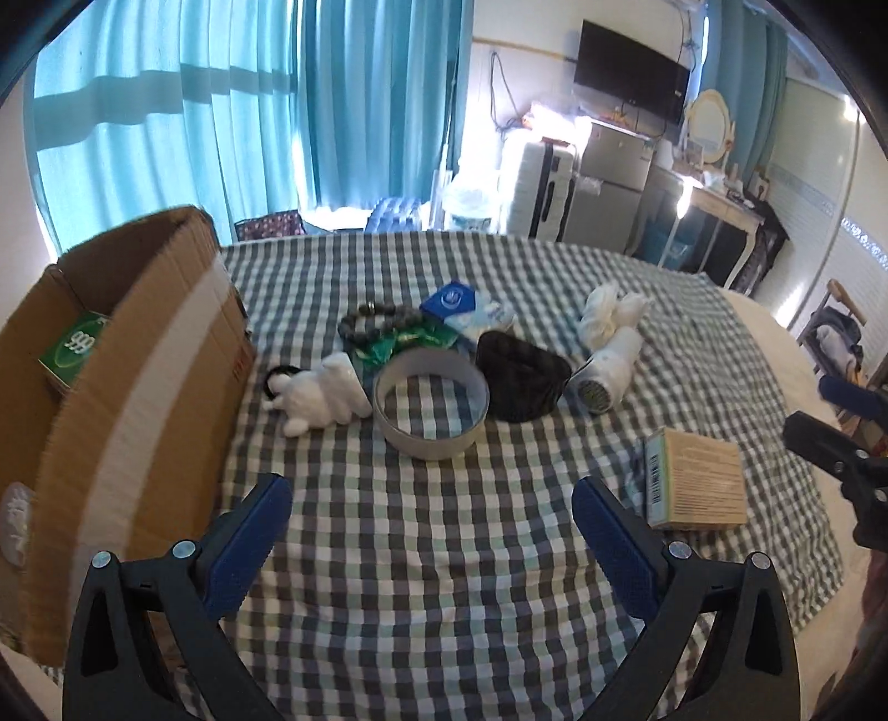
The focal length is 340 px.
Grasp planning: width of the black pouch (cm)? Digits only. 7.2
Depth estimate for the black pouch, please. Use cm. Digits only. 23.7
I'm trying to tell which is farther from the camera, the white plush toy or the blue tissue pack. blue tissue pack
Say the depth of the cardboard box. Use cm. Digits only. 12.0
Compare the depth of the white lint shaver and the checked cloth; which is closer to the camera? checked cloth
